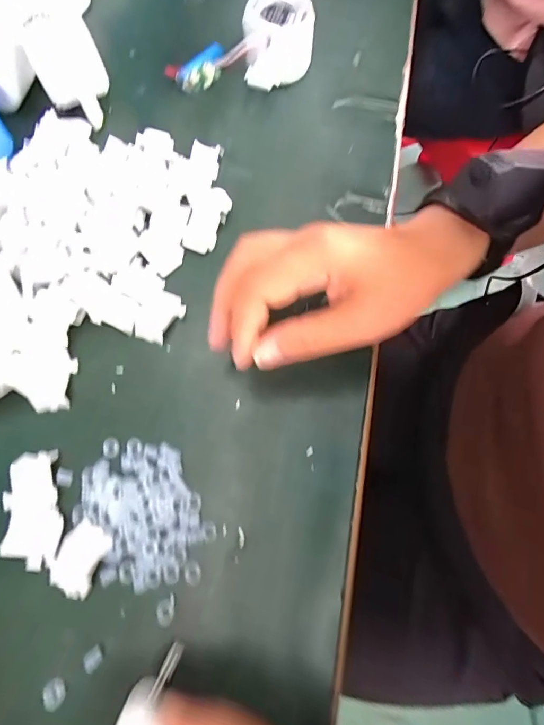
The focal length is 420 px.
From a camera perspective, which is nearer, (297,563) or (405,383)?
(297,563)

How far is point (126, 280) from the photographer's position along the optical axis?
12.01 inches

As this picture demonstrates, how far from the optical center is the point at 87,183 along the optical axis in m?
0.317

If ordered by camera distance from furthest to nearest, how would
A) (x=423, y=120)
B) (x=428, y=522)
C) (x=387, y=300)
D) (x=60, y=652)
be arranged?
(x=423, y=120) → (x=428, y=522) → (x=60, y=652) → (x=387, y=300)

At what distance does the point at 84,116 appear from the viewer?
1.100 feet

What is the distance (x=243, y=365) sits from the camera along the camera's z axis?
24.1 cm

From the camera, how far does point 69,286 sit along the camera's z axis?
296 millimetres

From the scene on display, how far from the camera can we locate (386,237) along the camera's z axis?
0.748 ft

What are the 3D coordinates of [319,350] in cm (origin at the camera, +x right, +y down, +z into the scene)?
(2.7, -0.9, 23.5)

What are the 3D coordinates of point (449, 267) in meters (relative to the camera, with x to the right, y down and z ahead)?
(0.100, -0.055, 0.230)

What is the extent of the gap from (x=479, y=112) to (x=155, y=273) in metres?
0.611

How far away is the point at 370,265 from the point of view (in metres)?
0.218

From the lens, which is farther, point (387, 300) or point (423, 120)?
point (423, 120)

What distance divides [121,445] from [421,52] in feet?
2.342

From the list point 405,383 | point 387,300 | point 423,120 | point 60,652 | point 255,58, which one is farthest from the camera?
point 423,120

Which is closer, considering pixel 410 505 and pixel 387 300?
pixel 387 300

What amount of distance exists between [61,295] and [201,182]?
13.5 centimetres

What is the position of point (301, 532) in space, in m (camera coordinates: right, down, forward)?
(0.019, 0.099, 0.275)

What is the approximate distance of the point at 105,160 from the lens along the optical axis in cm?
32.3

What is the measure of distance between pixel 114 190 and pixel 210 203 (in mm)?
74

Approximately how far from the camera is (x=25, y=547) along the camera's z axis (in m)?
0.267

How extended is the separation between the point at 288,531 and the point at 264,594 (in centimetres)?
3.6

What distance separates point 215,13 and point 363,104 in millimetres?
181
